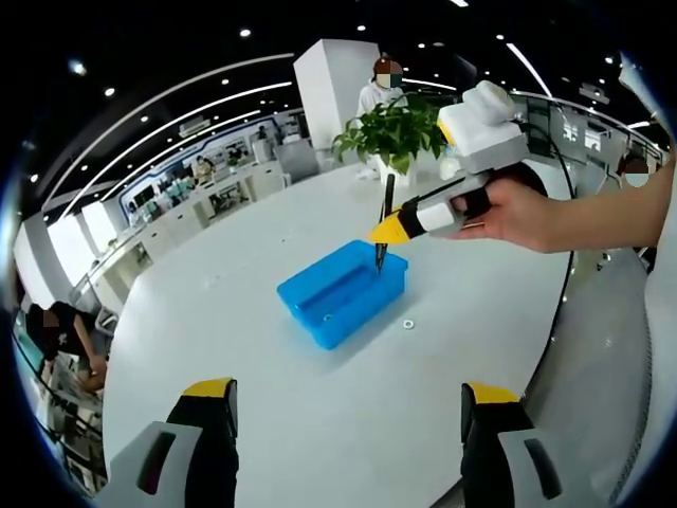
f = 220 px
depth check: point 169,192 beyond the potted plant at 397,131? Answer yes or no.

yes

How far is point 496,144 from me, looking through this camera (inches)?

I'd estimate 5.1 in.

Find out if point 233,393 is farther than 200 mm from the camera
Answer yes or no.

no

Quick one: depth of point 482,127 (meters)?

Maybe 0.129 m.

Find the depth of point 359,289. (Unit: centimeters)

Depth: 37.2 cm.

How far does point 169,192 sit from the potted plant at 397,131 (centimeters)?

Approximately 451.1 cm.

